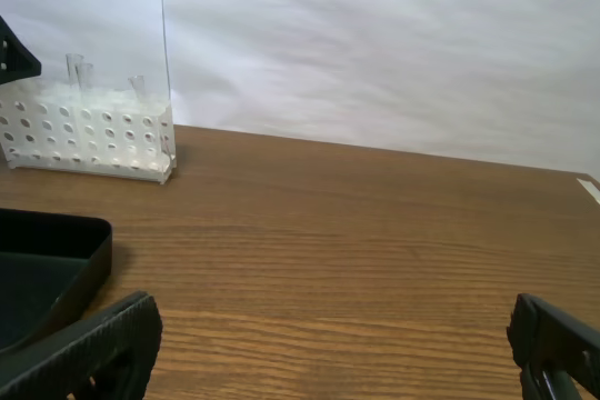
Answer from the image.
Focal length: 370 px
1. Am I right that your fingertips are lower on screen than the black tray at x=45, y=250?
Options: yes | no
yes
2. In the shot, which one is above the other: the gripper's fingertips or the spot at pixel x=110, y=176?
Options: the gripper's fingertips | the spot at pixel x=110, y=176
the spot at pixel x=110, y=176
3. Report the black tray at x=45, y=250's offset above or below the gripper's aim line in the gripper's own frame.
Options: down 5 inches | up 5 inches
down 5 inches
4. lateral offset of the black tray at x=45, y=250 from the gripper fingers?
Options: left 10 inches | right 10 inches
left 10 inches
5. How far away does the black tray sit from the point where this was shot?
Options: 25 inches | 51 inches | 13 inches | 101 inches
13 inches
